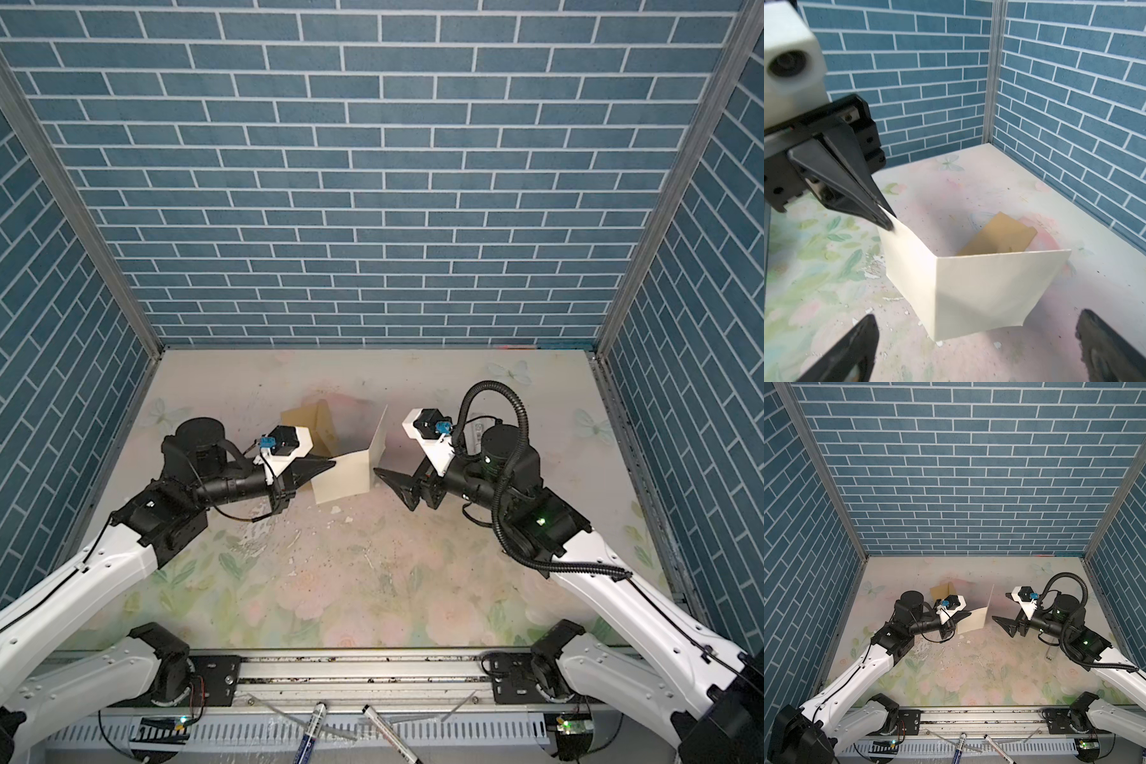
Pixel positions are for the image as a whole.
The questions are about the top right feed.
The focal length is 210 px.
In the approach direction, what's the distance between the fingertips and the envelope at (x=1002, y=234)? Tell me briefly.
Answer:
Still 36.6 cm.
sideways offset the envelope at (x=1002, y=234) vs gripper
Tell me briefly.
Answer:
About 7.1 cm right.
